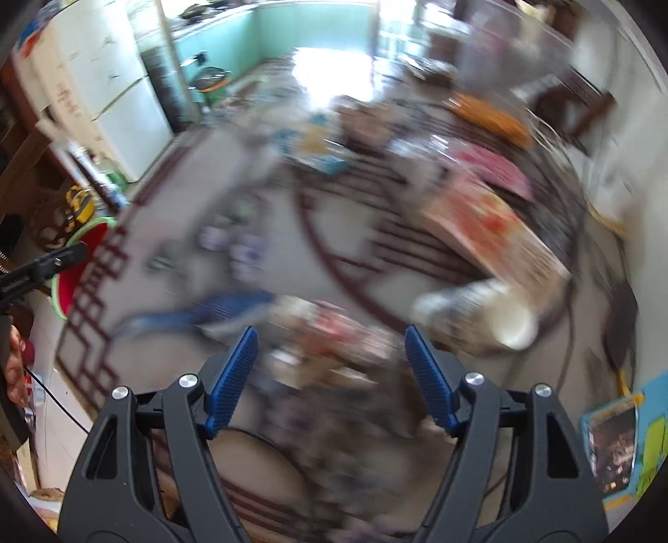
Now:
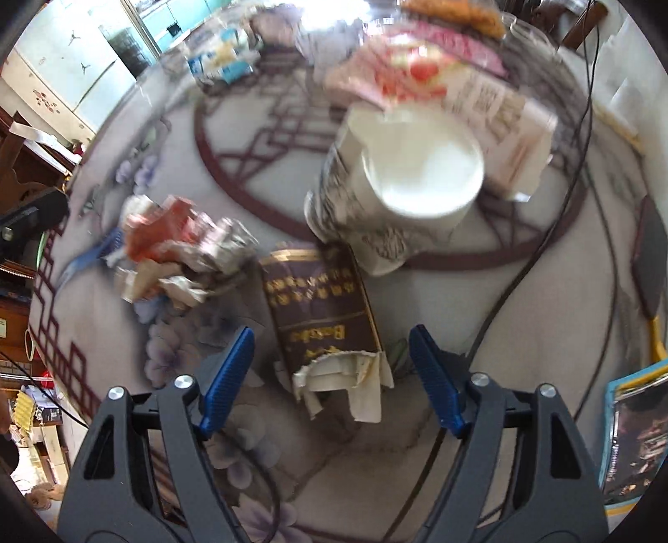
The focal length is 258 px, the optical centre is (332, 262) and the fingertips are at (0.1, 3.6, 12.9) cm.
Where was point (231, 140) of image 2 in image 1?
[343, 244]
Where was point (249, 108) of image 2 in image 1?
[351, 213]
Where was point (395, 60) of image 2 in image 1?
[477, 210]
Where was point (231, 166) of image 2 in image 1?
[349, 271]
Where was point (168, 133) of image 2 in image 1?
[269, 215]
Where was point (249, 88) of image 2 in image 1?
[343, 186]
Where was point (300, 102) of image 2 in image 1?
[398, 220]
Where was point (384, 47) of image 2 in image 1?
[466, 193]
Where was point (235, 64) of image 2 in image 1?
[331, 159]
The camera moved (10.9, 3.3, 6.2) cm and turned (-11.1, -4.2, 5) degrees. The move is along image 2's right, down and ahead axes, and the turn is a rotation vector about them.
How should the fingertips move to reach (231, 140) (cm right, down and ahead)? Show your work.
Same point in image 1: (343, 244)
Lens distortion: too large to triangulate
Estimated depth ≈ 18.1 cm
Right of the camera ≈ -8.2 cm
Down from the camera ≈ -9.9 cm
From the fingertips = (right, down, depth) - fingertips = (-8.2, -9.9, 18.1) - (0.1, 3.6, 12.9) = (-8.3, -13.5, 5.2) cm
Would the fingertips close on that exact spot? no
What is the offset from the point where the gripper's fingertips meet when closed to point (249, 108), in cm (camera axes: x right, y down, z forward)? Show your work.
Same point in image 1: (351, 213)
Lens distortion: too large to triangulate
Estimated depth ≈ 19.0 cm
Right of the camera ≈ -7.4 cm
Down from the camera ≈ -13.6 cm
From the fingertips = (right, down, depth) - fingertips = (-7.4, -13.6, 19.0) - (0.1, 3.6, 12.9) = (-7.5, -17.2, 6.1) cm
Would the fingertips close on that exact spot? no
